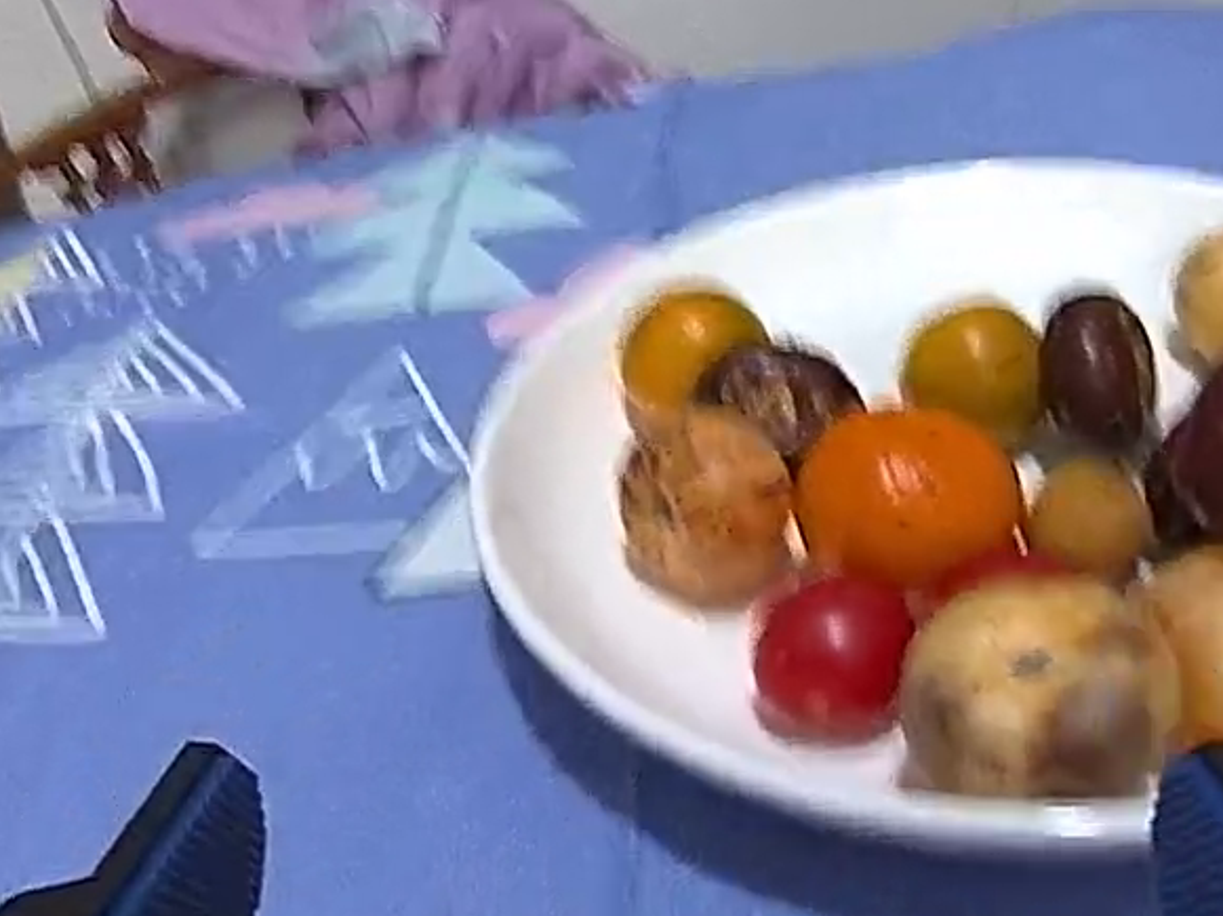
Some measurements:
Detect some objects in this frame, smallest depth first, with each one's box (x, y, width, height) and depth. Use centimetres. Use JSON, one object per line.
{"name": "brown potato", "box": [901, 575, 280, 225], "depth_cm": 18.9}
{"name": "red cherry tomato", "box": [754, 575, 160, 168], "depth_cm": 23.0}
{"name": "orange tangerine", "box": [796, 406, 229, 184], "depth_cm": 24.8}
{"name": "brown potato", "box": [619, 406, 172, 203], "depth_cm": 26.1}
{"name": "orange tangerine", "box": [619, 286, 147, 135], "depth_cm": 31.7}

